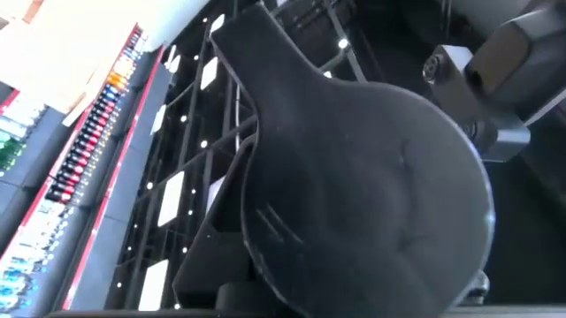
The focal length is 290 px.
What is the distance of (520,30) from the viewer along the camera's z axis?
0.160 meters

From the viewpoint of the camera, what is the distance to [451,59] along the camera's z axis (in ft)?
0.665

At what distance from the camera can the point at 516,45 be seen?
16.0 centimetres

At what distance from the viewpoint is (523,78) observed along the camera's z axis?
0.163 m

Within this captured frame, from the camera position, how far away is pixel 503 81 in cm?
16.7

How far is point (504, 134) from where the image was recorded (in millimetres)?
165

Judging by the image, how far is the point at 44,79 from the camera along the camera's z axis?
0.775 metres

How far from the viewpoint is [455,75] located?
0.197 meters

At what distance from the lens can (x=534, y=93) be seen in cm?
16.8
